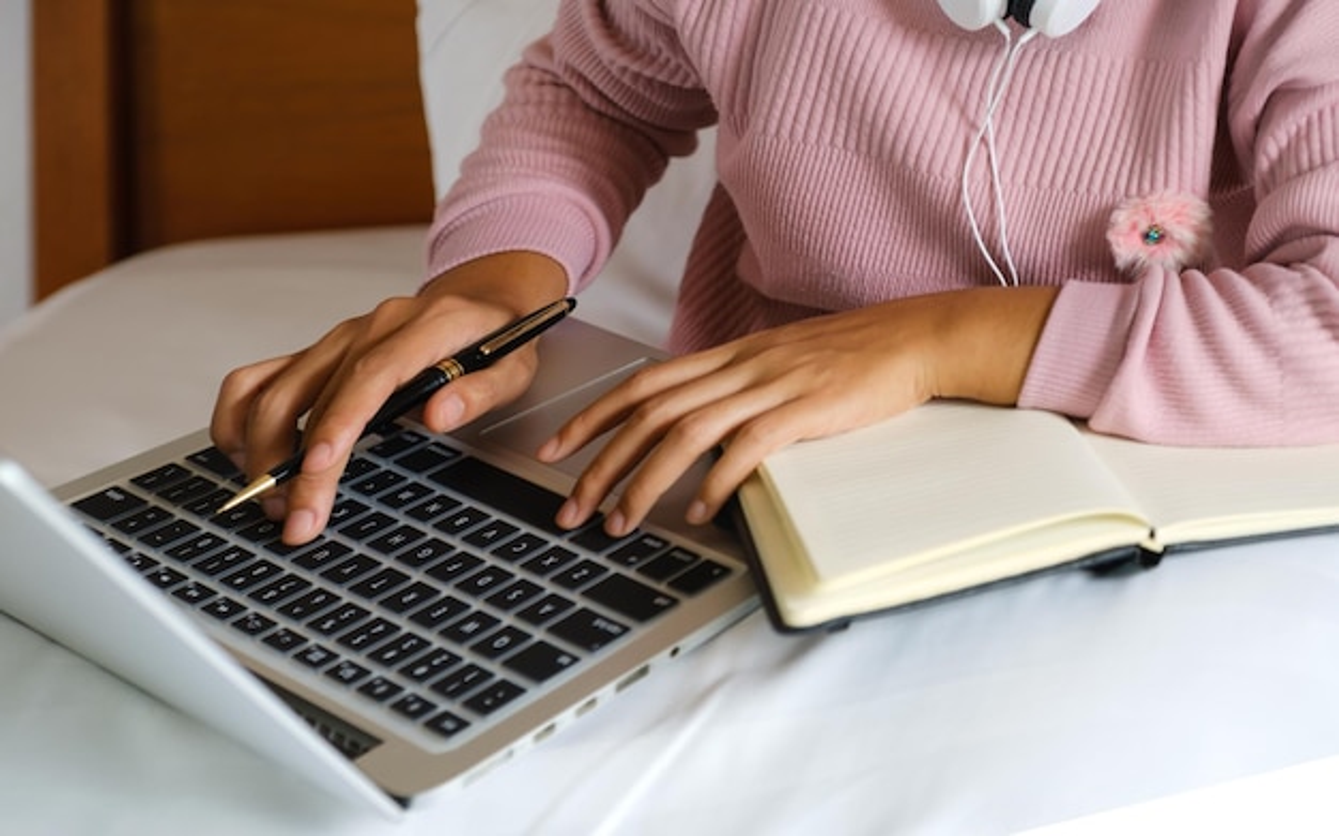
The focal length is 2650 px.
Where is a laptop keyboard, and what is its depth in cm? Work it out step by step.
Location: (405, 578)
Opposite edges: (90, 527), (719, 578)
Size in pixels = √((719 − 90)² + (578 − 527)²) = 631 px
Real size ≈ 20.7 cm
Distance = focal length × real size ÷ size in pixels = 2650 × 20.7 ÷ 631 = 86.9 cm
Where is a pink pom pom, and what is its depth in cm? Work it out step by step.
Location: (1160, 231)
Opposite edges: (1106, 240), (1211, 225)
Size in pixels = √((1211 − 1106)² + (240 − 225)²) = 106 px
Real size ≈ 4.0 cm
Distance = focal length × real size ÷ size in pixels = 2650 × 4.0 ÷ 106 = 100.0 cm
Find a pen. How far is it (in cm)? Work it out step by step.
Location: (431, 383)
Opposite edges: (217, 512), (576, 302)
Size in pixels = √((576 − 217)² + (512 − 302)²) = 416 px
Real size ≈ 15.5 cm
Distance = focal length × real size ÷ size in pixels = 2650 × 15.5 ÷ 416 = 98.7 cm
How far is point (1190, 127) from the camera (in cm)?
100.6
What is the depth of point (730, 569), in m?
0.867
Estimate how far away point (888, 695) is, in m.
0.824
